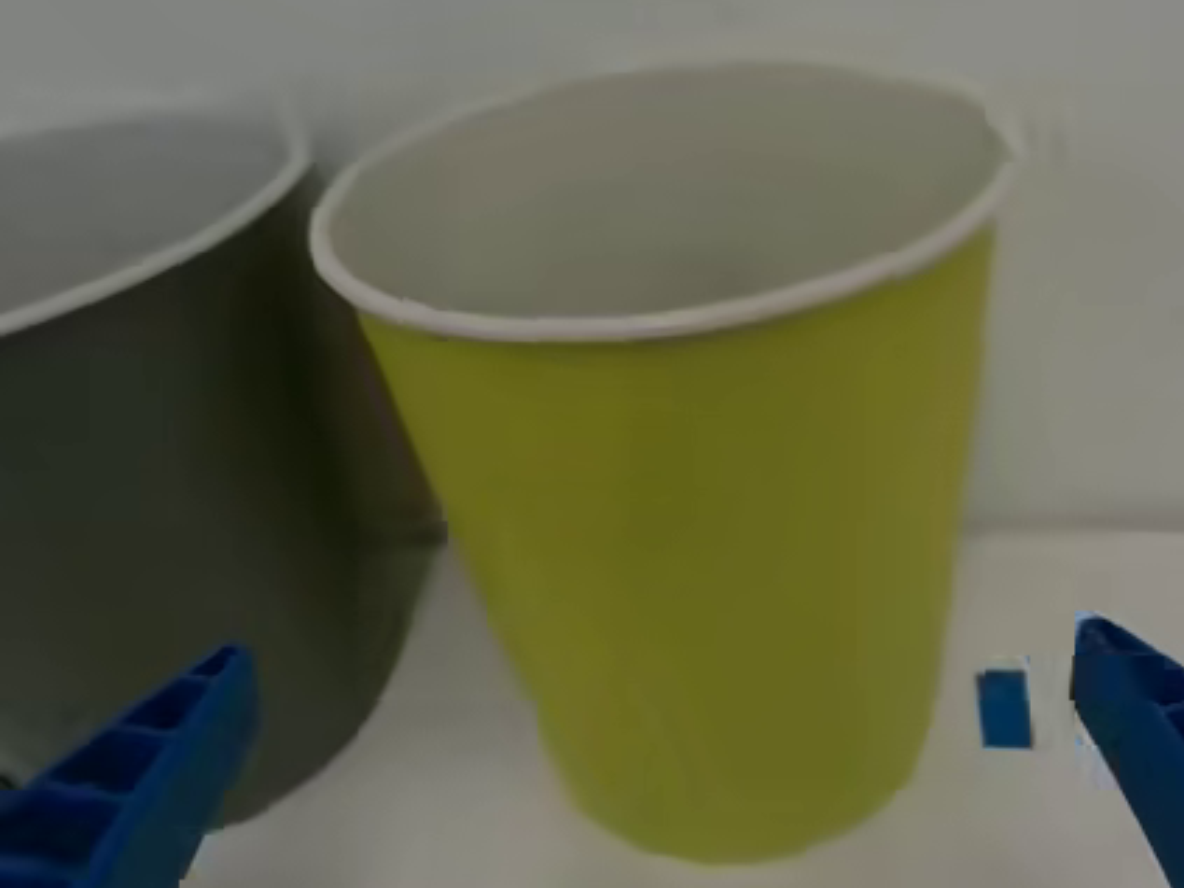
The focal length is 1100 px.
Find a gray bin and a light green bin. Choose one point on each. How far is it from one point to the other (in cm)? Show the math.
Gray bin: pixel (155, 427), depth ~ 32.6 cm
Light green bin: pixel (698, 539), depth ~ 28.9 cm
Offset in the image plane ~ 16.3 cm
Depth offset = 32.6 - 28.9 = 3.7 cm
Distance = sqrt(offset in the image plane**2 + depth offset**2) = sqrt(16.3**2 + 3.7**2) = 16.7 cm
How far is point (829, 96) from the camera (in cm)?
39.2
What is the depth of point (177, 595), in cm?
35.6
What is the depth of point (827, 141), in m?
0.40
